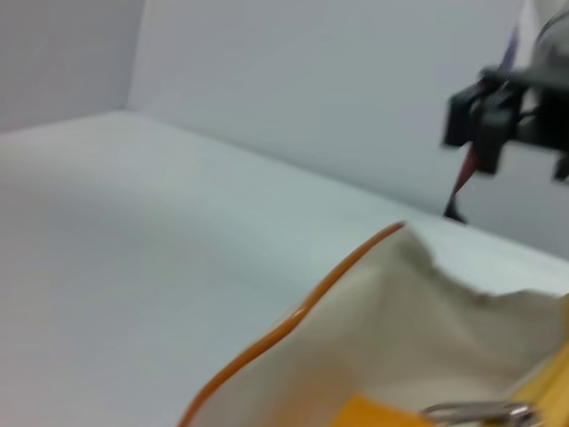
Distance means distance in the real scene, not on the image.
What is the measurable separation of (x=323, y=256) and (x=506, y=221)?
1.552 meters

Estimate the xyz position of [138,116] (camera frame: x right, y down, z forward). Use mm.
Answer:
(-178, -118, 896)

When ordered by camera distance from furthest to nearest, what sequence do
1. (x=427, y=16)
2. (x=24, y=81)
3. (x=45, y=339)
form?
(x=427, y=16) → (x=24, y=81) → (x=45, y=339)

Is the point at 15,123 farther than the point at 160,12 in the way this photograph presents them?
No

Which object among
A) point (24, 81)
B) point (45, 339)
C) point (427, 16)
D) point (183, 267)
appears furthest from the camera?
point (427, 16)

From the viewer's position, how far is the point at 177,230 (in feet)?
1.886

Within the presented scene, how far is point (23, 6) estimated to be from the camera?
647 millimetres

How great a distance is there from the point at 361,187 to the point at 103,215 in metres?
0.380

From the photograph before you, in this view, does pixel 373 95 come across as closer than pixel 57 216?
No

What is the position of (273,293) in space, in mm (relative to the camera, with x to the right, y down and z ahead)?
(-8, 56, 510)

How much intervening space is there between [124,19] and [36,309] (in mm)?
514

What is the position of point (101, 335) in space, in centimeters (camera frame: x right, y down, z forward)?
(-9.9, 6.7, 39.6)

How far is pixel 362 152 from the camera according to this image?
33.64 inches

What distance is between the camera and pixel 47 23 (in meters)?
0.691

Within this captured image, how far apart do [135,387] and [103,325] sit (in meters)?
0.060

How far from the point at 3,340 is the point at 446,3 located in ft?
1.976

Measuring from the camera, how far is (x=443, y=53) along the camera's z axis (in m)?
0.807

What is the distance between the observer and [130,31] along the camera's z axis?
861 millimetres

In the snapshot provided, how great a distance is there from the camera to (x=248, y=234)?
610 millimetres

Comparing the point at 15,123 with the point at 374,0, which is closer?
the point at 15,123

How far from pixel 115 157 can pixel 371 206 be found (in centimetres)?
27.6

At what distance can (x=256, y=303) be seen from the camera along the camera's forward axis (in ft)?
1.600

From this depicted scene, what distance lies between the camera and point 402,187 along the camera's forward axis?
2.796 ft
